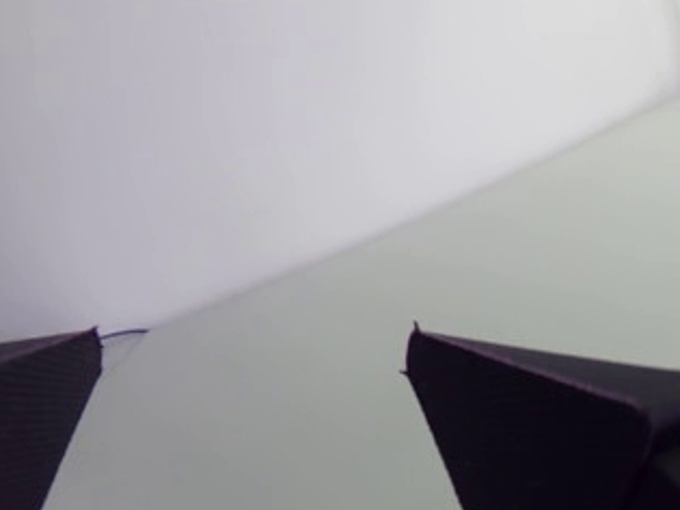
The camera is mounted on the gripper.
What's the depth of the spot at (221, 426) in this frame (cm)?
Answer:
Its depth is about 44.9 cm.
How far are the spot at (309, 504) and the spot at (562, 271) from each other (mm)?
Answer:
That's roughly 332 mm.
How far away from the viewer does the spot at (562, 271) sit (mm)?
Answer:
The camera is 473 mm from the spot at (562, 271).
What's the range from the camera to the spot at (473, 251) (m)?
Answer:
0.609 m from the camera.
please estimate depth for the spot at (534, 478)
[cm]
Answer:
I'd estimate 7.2 cm.
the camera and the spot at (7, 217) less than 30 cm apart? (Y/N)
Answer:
N
